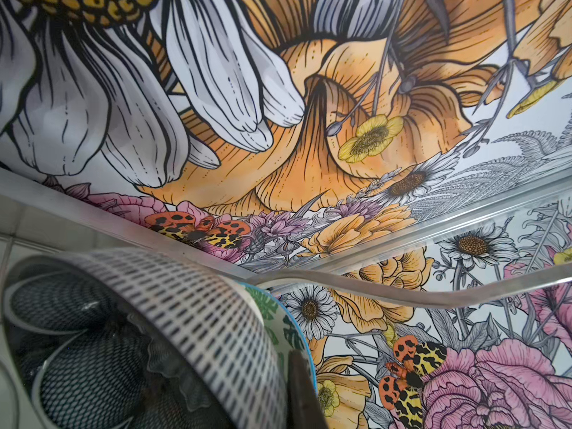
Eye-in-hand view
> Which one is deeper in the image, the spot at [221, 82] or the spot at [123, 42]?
The spot at [221, 82].
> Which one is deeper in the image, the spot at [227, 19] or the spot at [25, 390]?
The spot at [227, 19].
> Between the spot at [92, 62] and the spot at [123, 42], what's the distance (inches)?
0.8 inches.
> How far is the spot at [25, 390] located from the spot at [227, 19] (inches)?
7.5 inches.
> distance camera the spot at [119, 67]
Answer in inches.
5.4 inches.
